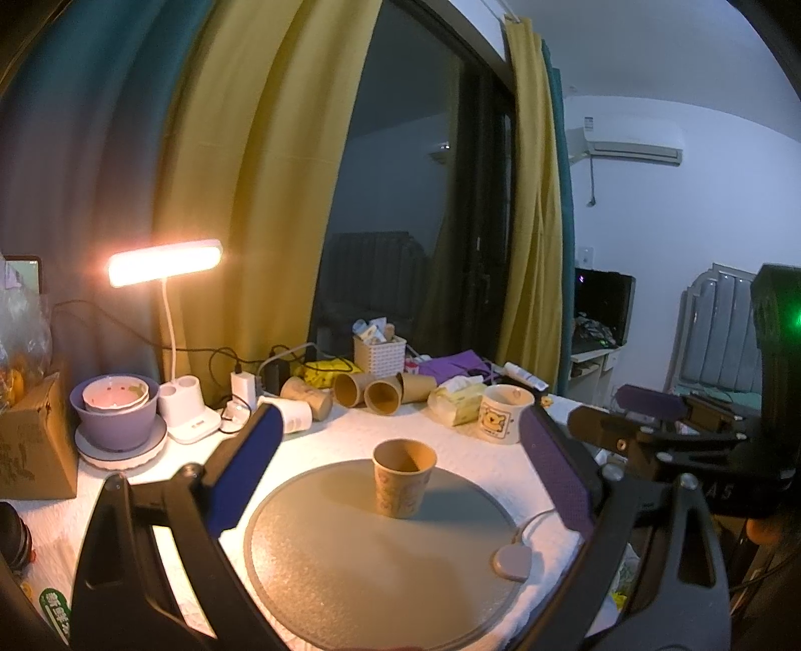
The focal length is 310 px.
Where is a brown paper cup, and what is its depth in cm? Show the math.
Position in the image: (382, 394)
Edge pixels: (379, 379), (389, 415)
Size in pixels = sqrt((389 - 379)^2 + (415 - 379)^2) = 37 px
Physical size: about 7.6 cm
Depth = focal length * physical size / size in pixels = 310 * 7.6 / 37 = 63.7 cm
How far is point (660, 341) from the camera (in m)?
1.581
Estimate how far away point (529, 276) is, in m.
1.228
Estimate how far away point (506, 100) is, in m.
1.272
